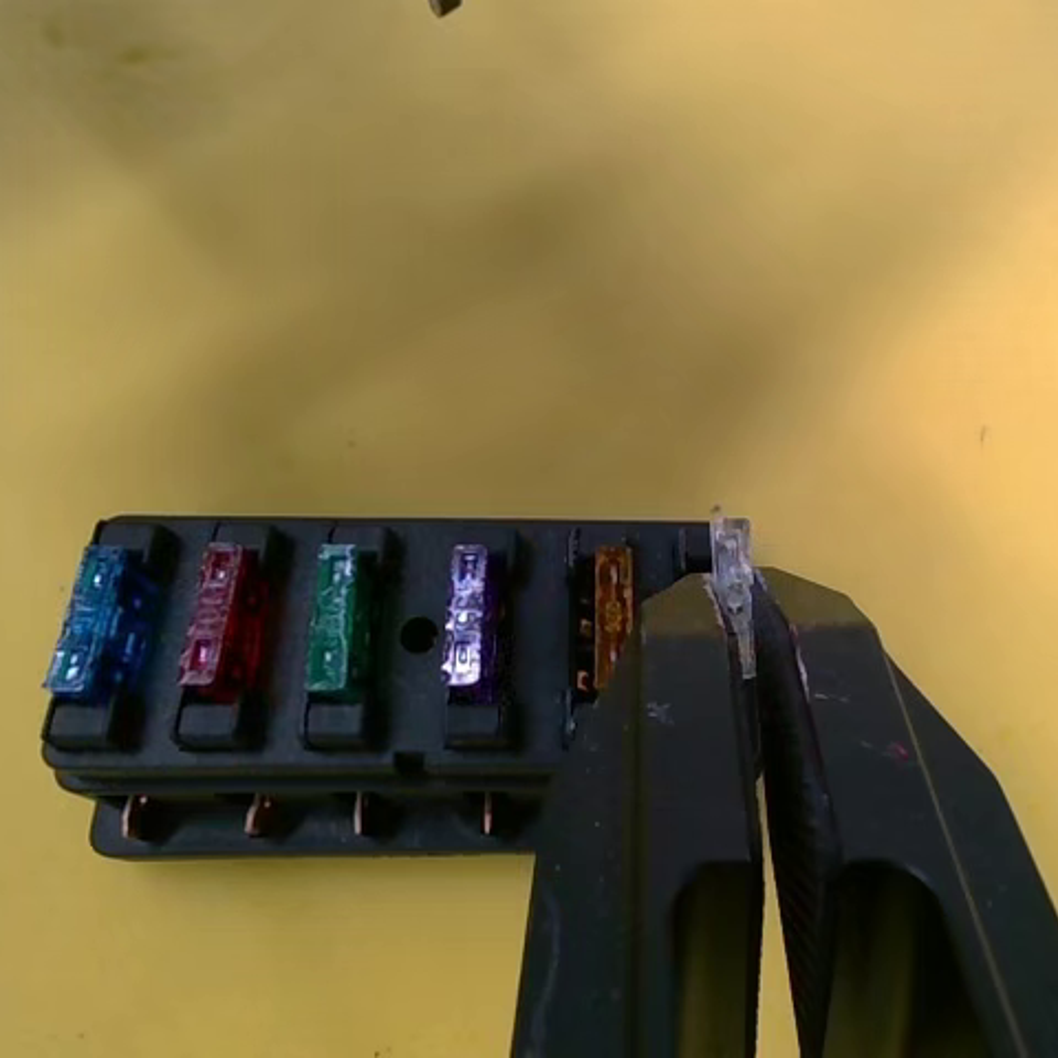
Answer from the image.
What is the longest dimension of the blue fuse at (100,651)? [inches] Looks like 0.7 inches.
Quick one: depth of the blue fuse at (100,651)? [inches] 4.1 inches, roughly.
